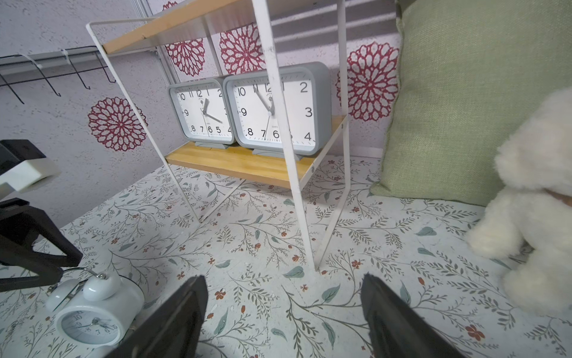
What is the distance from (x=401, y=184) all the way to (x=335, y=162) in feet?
0.664

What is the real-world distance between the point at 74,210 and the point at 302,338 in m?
0.796

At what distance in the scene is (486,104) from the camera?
0.280m

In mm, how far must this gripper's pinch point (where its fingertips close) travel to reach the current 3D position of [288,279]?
247

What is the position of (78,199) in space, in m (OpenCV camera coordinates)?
(-0.659, 0.072, 0.640)

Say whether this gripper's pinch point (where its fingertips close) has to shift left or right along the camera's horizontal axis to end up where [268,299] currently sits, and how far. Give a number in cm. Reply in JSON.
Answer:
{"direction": "left", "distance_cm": 2.4}

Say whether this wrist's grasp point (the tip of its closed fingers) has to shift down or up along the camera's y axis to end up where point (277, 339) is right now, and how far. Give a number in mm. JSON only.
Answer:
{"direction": "down", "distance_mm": 147}

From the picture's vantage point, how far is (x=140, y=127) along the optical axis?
76.4 centimetres

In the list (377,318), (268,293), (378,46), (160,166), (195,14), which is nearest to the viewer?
(377,318)

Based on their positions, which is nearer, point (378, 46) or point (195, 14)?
point (195, 14)

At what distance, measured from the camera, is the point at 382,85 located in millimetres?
491

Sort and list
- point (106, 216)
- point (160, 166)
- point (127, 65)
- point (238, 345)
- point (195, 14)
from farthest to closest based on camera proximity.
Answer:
point (160, 166)
point (127, 65)
point (106, 216)
point (238, 345)
point (195, 14)

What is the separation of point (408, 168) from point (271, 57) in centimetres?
32.0

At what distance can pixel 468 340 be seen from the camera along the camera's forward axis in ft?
0.737

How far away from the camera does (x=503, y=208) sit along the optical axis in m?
0.259

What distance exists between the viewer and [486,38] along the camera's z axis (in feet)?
0.873

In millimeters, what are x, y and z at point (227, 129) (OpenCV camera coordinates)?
(-99, -74, 349)

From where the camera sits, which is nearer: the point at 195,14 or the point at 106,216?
the point at 195,14

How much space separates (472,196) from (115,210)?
0.841 metres

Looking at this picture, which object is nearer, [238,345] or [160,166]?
[238,345]

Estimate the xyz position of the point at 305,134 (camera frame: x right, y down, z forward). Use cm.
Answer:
(2.9, -5.0, 26.3)

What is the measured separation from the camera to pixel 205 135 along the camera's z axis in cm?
38.7

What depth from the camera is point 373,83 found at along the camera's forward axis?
499 mm

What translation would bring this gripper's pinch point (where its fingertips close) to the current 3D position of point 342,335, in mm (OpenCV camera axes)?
(73, 135, 154)

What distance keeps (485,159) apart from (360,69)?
32.1 centimetres

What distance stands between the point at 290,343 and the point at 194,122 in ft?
1.218

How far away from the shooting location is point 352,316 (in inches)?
10.37
